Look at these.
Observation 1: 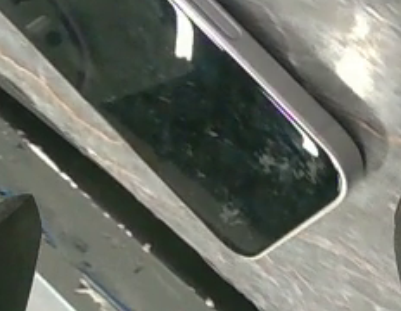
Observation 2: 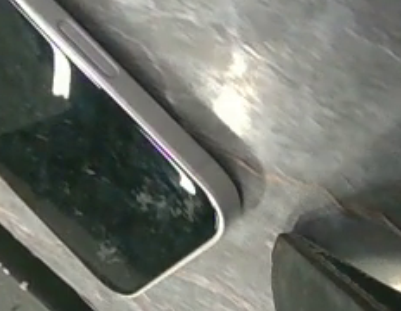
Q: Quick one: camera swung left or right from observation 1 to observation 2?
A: Right
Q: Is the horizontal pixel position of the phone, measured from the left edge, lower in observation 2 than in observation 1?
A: Yes
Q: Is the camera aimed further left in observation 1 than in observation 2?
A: Yes
